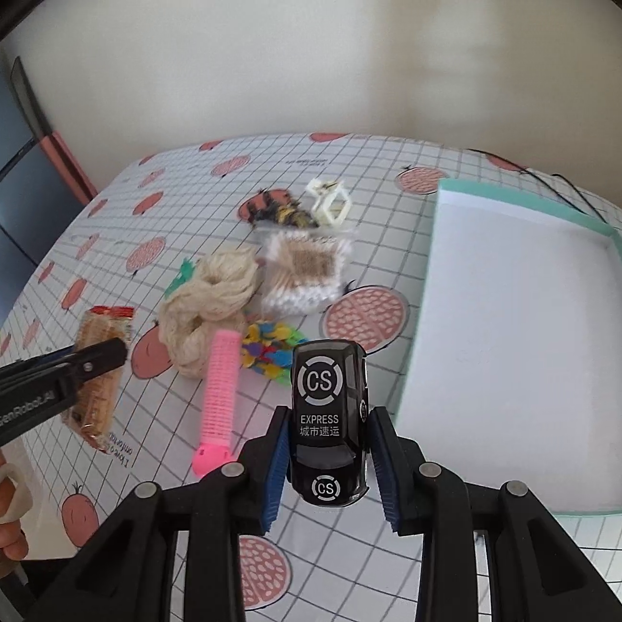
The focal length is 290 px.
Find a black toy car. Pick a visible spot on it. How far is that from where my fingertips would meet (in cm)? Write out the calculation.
Where the fingertips would meet: at (329, 418), depth ≈ 12.9 cm
Black toy car: at (326, 472), depth ≈ 10.7 cm
Forward = object depth − fingertip depth = 10.7 − 12.9 = -2.2 cm
Right of the fingertips ≈ -0.2 cm
Down from the fingertips ≈ 1.7 cm
Total distance = √(forward² + right² + down²) = √((-2.2)² + (-0.2)² + 1.7²) = 2.8 cm
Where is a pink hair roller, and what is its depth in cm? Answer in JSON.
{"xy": [211, 454], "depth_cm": 18.0}
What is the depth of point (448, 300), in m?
0.22
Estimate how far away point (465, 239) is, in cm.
24.6
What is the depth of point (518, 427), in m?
0.16
